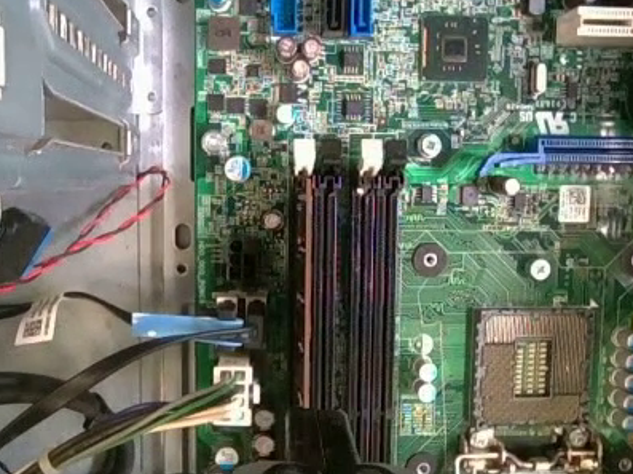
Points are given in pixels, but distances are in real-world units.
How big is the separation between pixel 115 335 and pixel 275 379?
58 millimetres

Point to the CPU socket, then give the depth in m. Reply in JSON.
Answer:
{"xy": [530, 363], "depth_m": 0.227}

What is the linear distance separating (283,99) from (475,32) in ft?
0.22

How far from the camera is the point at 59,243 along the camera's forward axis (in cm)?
20.9

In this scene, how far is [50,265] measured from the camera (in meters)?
0.21

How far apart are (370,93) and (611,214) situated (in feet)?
0.31

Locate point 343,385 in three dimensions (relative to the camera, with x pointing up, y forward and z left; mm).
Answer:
(-50, 215, -9)

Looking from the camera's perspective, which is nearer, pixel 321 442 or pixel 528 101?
pixel 321 442

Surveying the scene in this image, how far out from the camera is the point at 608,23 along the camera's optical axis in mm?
206

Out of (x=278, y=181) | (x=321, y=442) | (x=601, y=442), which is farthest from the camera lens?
(x=601, y=442)

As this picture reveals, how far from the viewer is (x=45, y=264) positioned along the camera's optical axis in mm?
205

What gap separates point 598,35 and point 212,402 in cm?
16.6

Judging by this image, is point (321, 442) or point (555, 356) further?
point (555, 356)

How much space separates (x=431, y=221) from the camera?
0.22m

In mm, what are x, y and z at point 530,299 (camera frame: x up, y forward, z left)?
(-22, 226, -74)

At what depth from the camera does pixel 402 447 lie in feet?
0.74

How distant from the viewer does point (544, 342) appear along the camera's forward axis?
0.744 ft

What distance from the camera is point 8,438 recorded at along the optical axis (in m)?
0.17
